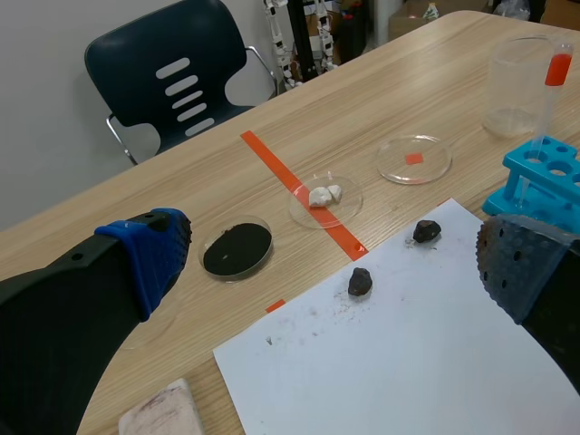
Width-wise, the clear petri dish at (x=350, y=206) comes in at 9 cm.
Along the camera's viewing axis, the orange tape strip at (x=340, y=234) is 40 cm out.
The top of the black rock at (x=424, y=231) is 2 cm above the tabletop.
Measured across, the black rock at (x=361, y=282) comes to 2 cm.
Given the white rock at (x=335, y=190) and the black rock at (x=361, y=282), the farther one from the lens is the white rock.
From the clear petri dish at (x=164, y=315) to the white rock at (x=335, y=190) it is 24 cm.
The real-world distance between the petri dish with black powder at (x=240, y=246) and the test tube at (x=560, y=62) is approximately 33 cm.
